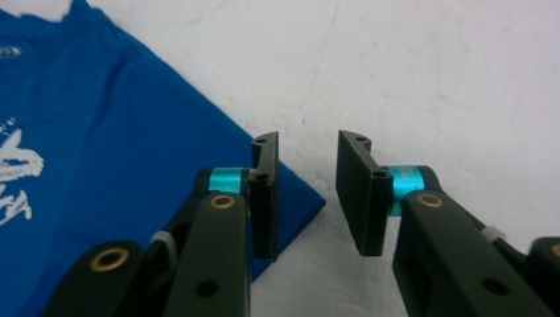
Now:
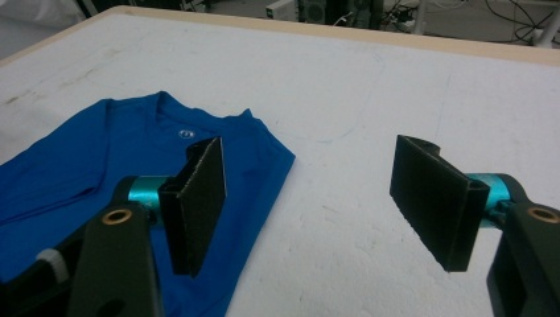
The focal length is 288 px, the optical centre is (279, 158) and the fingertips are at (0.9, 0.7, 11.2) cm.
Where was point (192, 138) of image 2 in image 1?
[15, 56]
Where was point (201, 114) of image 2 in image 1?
[31, 21]
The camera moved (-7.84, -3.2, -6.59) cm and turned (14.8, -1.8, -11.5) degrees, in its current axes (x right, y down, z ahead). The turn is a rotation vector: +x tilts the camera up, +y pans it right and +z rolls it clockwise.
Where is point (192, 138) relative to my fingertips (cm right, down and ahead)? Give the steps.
Same point in image 1: (15, 56)
Lens distortion: small
Without the rotation = (15, 56) rotated by (-14.8, 1.8, 11.5) degrees = (65, 92)
Shift in x = 65 - 192 = -127 px
Pixels from centre = 65 - 279 = -214 px
Depth = (focal length * move right - pixels from centre * move ahead) / shift = (288 * (-7.84) - (-214) * (-6.59)) / (-127) = (-2257.92 - 1410.26) / (-127) = -3668.18 / (-127) = 28.9 cm
Right of the camera = (x - centre x) * depth / focal length = (192 - 279) * 28.9 / 288 = -8.7 cm
Down from the camera = (y - centre y) * depth / focal length = (138 - 158) * 28.9 / 288 = -2.0 cm
Offset = (right, down, depth) - fingertips = (-8.7, -2.0, 28.9) - (0.9, 0.7, 11.2) = (-9.6, -2.7, 17.7) cm
Would closing now pinch that exact spot? no
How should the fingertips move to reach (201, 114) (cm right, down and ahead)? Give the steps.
Same point in image 1: (31, 21)
Lens distortion: small
Without the rotation = (31, 21) rotated by (-14.8, 1.8, 11.5) degrees = (90, 67)
Shift in x = 90 - 201 = -111 px
Pixels from centre = 90 - 279 = -189 px
Depth = (focal length * move right - pixels from centre * move ahead) / shift = (288 * (-7.84) - (-189) * (-6.59)) / (-111) = (-2257.92 - 1245.51) / (-111) = -3503.43 / (-111) = 31.6 cm
Right of the camera = (x - centre x) * depth / focal length = (201 - 279) * 31.6 / 288 = -8.6 cm
Down from the camera = (y - centre y) * depth / focal length = (114 - 158) * 31.6 / 288 = -4.8 cm
Offset = (right, down, depth) - fingertips = (-8.6, -4.8, 31.6) - (0.9, 0.7, 11.2) = (-9.5, -5.5, 20.4) cm
Would closing now pinch that exact spot? no
